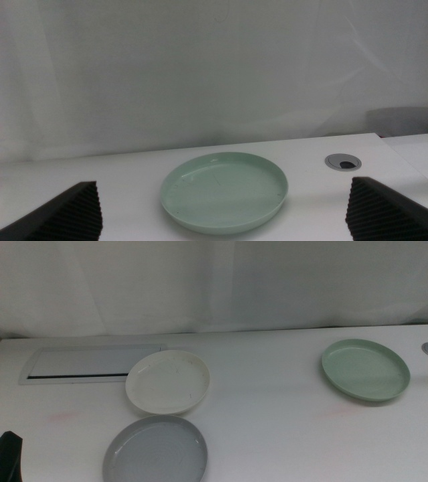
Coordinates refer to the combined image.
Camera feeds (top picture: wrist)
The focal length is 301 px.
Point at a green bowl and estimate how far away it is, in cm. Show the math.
Pixel: (224, 191)
Opposite edges: (161, 193), (287, 193)
Span in the image = 287 − 161 = 126 px
Physical span ≈ 18.0 cm
Depth = focal length × physical span ÷ span in the image = 301 × 18.0 ÷ 126 = 43.0 cm
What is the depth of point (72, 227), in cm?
9.9
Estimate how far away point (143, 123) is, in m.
0.598
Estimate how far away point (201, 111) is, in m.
0.600
